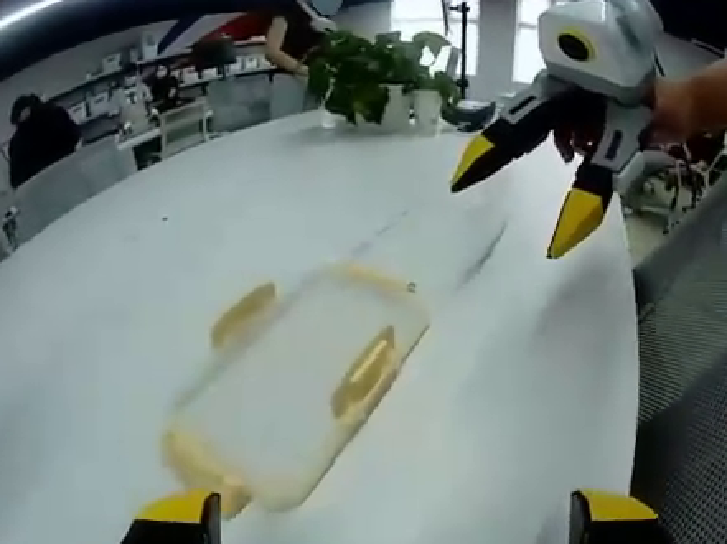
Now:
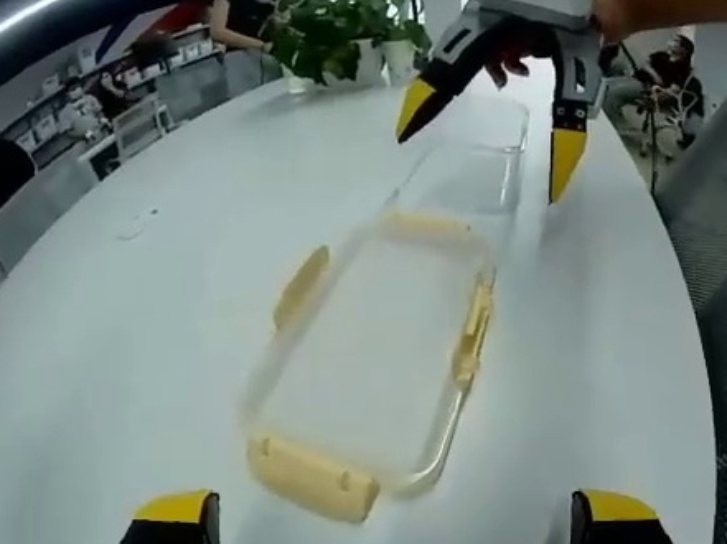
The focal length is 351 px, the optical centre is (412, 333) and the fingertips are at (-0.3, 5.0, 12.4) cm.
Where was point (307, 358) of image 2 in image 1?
[233, 377]
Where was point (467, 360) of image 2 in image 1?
[354, 406]
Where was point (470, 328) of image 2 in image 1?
[356, 378]
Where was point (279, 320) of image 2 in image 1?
[216, 340]
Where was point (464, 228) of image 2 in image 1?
[408, 286]
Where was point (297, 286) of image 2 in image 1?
[237, 313]
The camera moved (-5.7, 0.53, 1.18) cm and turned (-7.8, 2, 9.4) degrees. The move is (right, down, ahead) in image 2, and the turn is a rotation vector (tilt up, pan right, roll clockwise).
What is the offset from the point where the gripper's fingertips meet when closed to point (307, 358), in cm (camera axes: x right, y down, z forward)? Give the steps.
In image 1: (233, 377)
Lens distortion: too large to triangulate
Depth by eye ≈ 19.0 cm
Right of the camera ≈ -5.9 cm
Down from the camera ≈ 1.4 cm
From the fingertips = (right, down, depth) - fingertips = (-5.9, 1.4, 19.0) - (-0.3, 5.0, 12.4) = (-5.6, -3.6, 6.6) cm
Would the fingertips close on that exact spot? no
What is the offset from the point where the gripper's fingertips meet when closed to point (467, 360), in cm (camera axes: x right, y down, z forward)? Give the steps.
In image 1: (354, 406)
Lens distortion: small
With the camera's turn undone = (354, 406) rotated by (7.8, -2, -9.4) degrees = (351, 367)
Shift in x = 351 - 467 = -116 px
Pixels from centre = 351 - 412 = -61 px
Depth = (focal length · move right - pixels from centre · move ahead) / shift = (351 · (-5.7) - (-61) · 1.18) / (-116) = (-2000.7 - (-71.98)) / (-116) = -1928.72 / (-116) = 16.6 cm
Right of the camera = (x - centre x) · depth / focal length = (467 - 412) · 16.6 / 351 = 2.6 cm
Down from the camera = (y - centre y) · depth / focal length = (360 - 333) · 16.6 / 351 = 1.3 cm
From the fingertips = (right, down, depth) - fingertips = (2.6, 1.3, 16.6) - (-0.3, 5.0, 12.4) = (2.9, -3.7, 4.2) cm
Would the fingertips close on that exact spot? no
